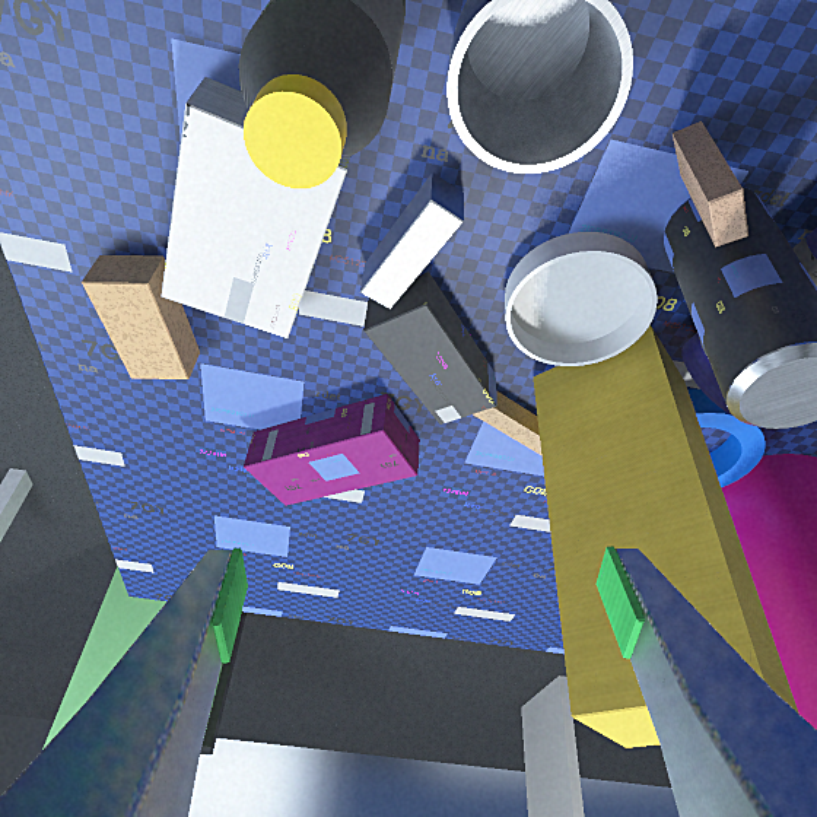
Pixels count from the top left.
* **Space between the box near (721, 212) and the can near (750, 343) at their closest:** 12 mm
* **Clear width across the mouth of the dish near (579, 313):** 85 mm
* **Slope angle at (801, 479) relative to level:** 87 deg
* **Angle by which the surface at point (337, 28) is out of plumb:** 26 deg
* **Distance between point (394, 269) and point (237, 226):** 89 mm
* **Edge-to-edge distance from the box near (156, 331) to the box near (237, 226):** 7 mm
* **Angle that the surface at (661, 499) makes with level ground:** 90 deg
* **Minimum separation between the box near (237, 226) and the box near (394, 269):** 31 mm
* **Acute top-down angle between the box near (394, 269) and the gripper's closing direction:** 58 deg
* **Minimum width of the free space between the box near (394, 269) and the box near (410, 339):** 5 mm
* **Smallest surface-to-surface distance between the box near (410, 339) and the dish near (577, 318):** 30 mm
